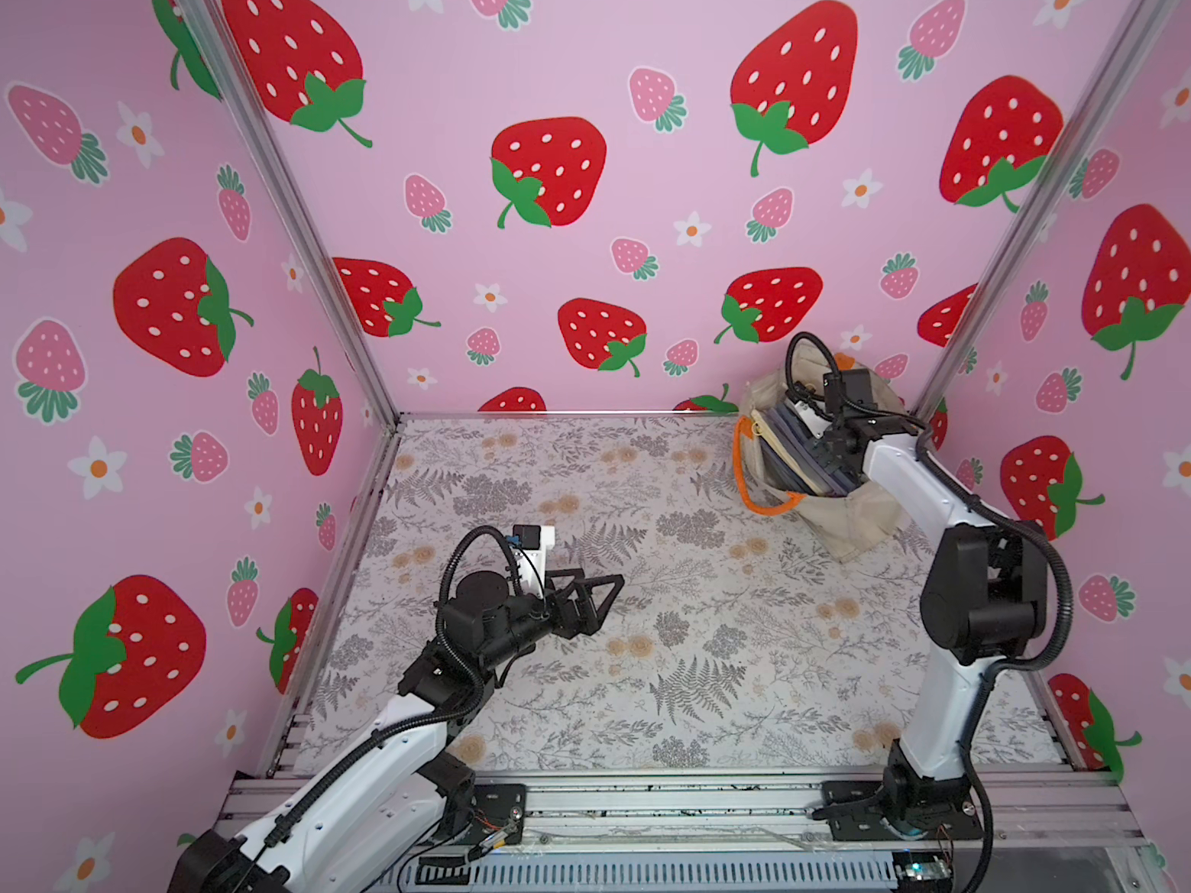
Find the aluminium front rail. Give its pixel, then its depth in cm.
(1036, 834), 74.5 cm
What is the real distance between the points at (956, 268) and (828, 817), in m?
0.935
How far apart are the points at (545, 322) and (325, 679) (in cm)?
73.0
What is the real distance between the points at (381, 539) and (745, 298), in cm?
81.6
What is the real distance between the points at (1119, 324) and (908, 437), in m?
0.380
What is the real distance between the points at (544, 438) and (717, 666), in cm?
59.2
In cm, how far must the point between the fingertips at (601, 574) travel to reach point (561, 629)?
10.6
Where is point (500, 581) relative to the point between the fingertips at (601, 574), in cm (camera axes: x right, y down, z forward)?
-10.6, -2.0, -14.9
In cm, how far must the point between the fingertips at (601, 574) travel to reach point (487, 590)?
19.9
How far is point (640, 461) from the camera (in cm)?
116.3
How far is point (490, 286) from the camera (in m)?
1.034
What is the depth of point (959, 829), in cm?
73.9
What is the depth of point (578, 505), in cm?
108.5
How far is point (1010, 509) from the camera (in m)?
0.986
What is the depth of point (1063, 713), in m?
0.884
